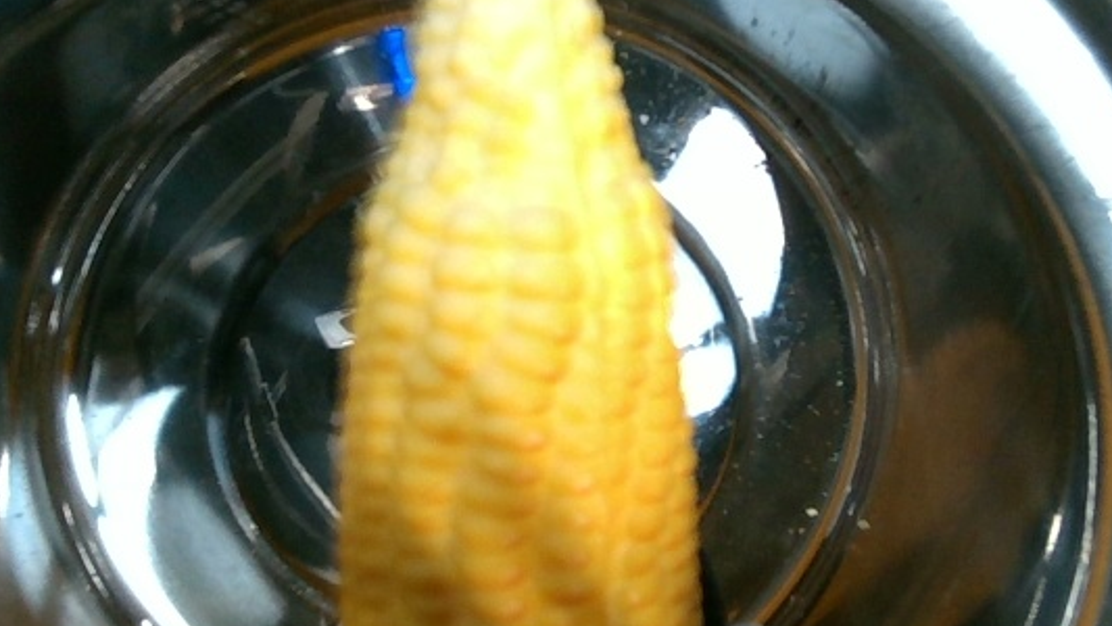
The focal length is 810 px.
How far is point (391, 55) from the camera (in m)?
0.163
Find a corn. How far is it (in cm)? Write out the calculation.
Pixel: (522, 608)
Endpoints: (355, 332), (668, 336)
Span in the image = √((668 - 355)² + (336 - 332)²) = 313 px
Physical span ≈ 3.7 cm
Depth = focal length × physical span / span in the image = 810 × 3.7 / 313 = 9.6 cm
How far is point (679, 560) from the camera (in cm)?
10.5
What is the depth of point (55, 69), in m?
0.132
